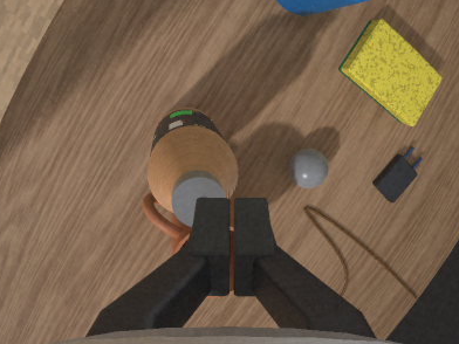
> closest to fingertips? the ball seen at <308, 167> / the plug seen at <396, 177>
the ball
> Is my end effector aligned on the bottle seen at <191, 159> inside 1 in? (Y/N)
N
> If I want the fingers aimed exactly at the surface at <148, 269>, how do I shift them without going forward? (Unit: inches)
3.5 in to the left and 9.0 in down
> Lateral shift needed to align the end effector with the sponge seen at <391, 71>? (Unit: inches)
6.3 in to the right
